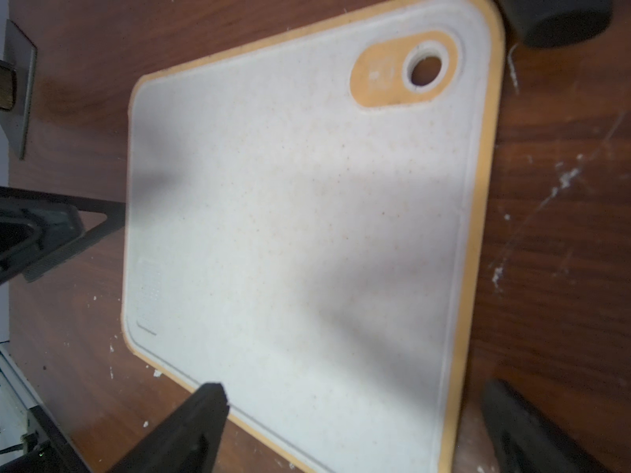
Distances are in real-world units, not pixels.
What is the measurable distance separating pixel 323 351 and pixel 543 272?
94mm

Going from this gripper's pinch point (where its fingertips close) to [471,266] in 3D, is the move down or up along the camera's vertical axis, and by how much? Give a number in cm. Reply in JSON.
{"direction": "up", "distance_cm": 4.1}

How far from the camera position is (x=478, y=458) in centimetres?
9.0

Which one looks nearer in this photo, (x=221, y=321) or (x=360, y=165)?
(x=360, y=165)

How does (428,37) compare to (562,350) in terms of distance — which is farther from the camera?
(428,37)

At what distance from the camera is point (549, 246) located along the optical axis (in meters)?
0.078

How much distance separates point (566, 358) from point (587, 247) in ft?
0.109

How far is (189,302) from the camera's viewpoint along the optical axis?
18.9 cm

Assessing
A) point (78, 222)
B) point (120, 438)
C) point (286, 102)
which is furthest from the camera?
point (120, 438)

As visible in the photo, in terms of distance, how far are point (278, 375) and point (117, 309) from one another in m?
0.192

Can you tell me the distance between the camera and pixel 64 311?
331 millimetres

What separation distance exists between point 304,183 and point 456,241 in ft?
0.243

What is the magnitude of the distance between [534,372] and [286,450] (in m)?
0.124

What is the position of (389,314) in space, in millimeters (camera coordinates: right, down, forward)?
(31, 30, 108)

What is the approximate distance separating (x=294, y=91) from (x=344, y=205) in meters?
0.062

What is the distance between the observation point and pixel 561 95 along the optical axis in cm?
7.6

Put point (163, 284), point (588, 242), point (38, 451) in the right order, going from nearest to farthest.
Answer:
1. point (588, 242)
2. point (163, 284)
3. point (38, 451)

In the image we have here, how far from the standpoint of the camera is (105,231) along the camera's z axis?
243 millimetres

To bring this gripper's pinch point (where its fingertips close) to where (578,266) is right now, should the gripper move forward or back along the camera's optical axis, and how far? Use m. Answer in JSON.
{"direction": "back", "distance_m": 0.020}

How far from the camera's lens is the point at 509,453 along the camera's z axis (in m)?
0.072

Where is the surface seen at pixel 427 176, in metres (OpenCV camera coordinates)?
(0.044, -0.022, 0.099)

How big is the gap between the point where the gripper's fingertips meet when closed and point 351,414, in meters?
0.035

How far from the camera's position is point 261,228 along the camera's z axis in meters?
0.150

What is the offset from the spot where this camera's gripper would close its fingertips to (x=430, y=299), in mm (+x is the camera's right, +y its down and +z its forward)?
(34, -28, 4)

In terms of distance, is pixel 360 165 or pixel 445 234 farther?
pixel 360 165

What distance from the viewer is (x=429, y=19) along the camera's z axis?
0.098 metres

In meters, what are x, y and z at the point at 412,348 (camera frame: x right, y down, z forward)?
(0.039, 0.041, 0.102)
